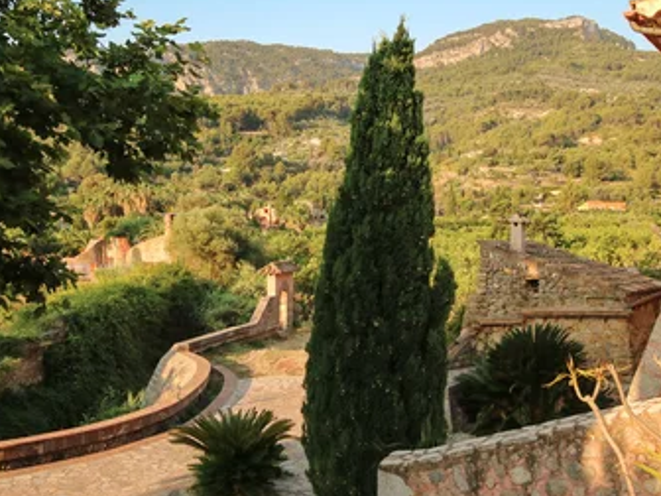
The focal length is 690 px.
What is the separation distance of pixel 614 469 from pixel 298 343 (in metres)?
15.3

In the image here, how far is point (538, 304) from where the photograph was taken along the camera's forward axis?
1290cm

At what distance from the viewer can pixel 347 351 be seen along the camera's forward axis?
6.45 metres

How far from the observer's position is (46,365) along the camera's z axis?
53.8ft

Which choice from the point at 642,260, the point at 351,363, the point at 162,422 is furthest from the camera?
the point at 642,260

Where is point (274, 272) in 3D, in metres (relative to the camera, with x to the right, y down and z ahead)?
(-1.73, 0.75, 21.34)

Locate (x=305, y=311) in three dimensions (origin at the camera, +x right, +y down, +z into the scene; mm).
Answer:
(-869, 2254, 24544)

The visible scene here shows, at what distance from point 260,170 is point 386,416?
68.0 meters

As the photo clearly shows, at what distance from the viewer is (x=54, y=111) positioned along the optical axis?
3.78 meters

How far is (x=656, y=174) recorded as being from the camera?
55.7 m

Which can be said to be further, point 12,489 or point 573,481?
point 12,489

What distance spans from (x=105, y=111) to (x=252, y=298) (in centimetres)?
2102

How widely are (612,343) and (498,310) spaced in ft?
8.43

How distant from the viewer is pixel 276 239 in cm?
3684

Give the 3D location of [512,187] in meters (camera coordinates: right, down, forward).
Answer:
(16.19, -5.37, 61.00)

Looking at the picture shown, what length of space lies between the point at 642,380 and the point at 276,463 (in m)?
4.11

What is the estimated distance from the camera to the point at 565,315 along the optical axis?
11.5 metres

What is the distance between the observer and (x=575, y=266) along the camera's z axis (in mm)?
12341

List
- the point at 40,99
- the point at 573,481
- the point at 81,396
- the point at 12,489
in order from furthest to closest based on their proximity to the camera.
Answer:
1. the point at 81,396
2. the point at 12,489
3. the point at 573,481
4. the point at 40,99

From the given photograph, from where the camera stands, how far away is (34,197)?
12.1ft

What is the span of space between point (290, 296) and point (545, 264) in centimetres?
1042

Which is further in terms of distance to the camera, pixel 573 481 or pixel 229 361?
pixel 229 361

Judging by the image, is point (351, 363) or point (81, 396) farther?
point (81, 396)
